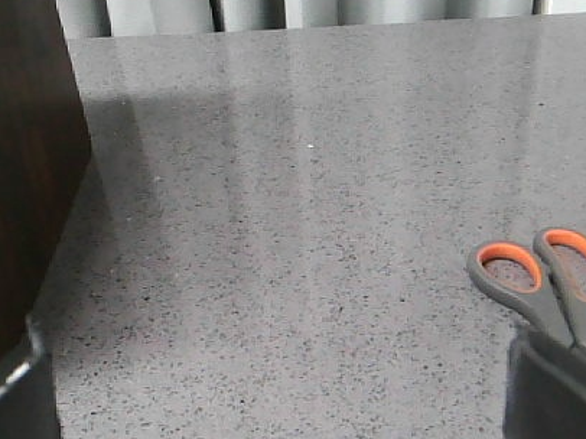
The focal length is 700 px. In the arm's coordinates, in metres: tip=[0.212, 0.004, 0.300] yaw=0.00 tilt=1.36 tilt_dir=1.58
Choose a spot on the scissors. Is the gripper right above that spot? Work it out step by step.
Scissors: at (575, 318)
Where the gripper would land: below the picture
Error right in the picture ≈ 0.137 m
Error up in the picture ≈ 0.185 m
Picture right, in the arm's axes = (cos(yaw), sin(yaw)) = (cos(0.00), sin(0.00)) = (1.000, 0.000)
Picture up, in the arm's axes = (-sin(yaw), cos(yaw)) = (0.000, 1.000)
Move = error right × picture right + error up × picture up = 0.137 × (1.000, 0.000) + 0.185 × (0.000, 1.000) = (0.137, 0.185) m
Goal = tip + move = (0.212, 0.004) + (0.137, 0.185) = (0.349, 0.189) m
Length of the move = √(0.137² + 0.185²) = 0.230 m
Lined up (within 0.02 m)? 0.230 ≥ 0.02, so no
